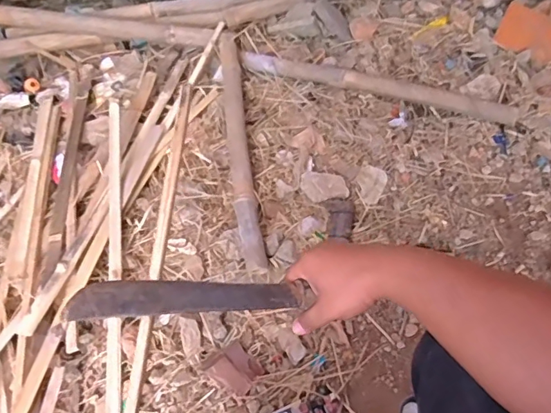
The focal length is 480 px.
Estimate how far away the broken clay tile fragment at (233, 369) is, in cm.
84.6
